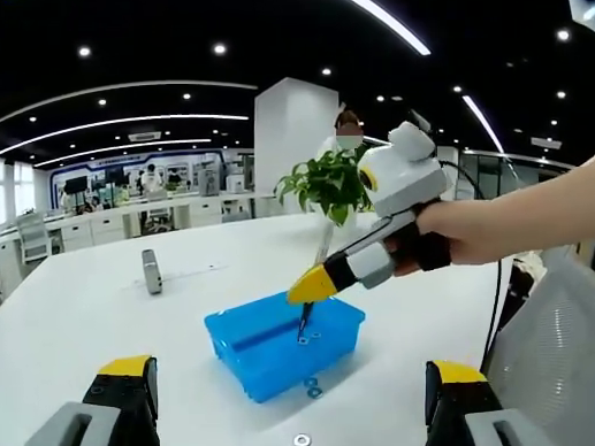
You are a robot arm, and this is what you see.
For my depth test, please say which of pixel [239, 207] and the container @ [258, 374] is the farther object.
pixel [239, 207]
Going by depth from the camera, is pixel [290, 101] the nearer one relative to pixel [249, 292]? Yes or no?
no
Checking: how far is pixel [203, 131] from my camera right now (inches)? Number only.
193.2
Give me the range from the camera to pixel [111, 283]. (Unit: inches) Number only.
17.8
